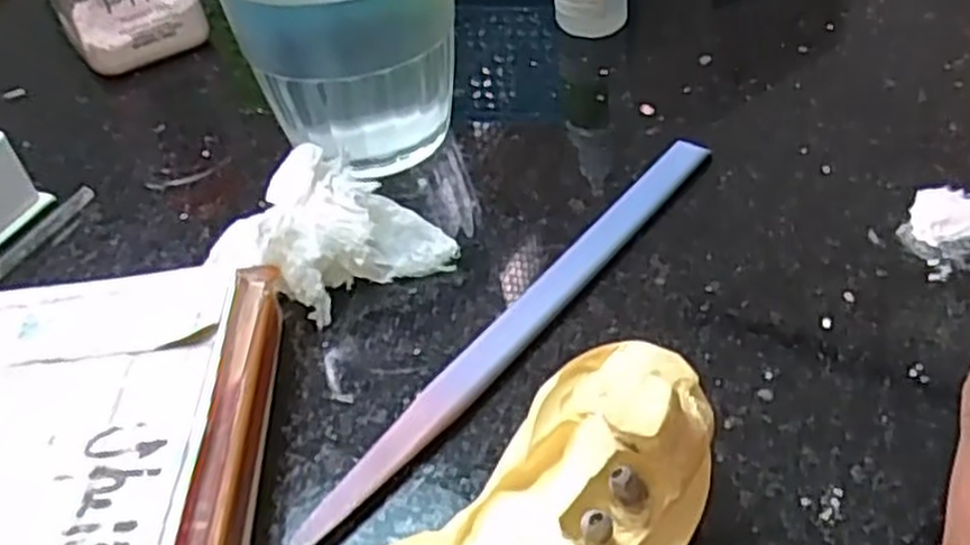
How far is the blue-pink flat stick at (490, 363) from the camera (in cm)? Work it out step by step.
Edge pixels: (291, 544), (699, 146)
True size ≈ 12.9 cm
Apparent size = √((699 - 291)² + (544 - 146)²) = 570 px
Focal length ≈ 840 px
Distance from the camera = focal length × true size / apparent size = 840 × 12.9 / 570 = 19.0 cm
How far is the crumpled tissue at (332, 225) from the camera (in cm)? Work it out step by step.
Edge pixels: (282, 161), (452, 269)
True size ≈ 4.8 cm
Apparent size = √((452 - 282)² + (269 - 161)²) = 201 px
Distance from the camera = focal length × true size / apparent size = 840 × 4.8 / 201 = 20.1 cm
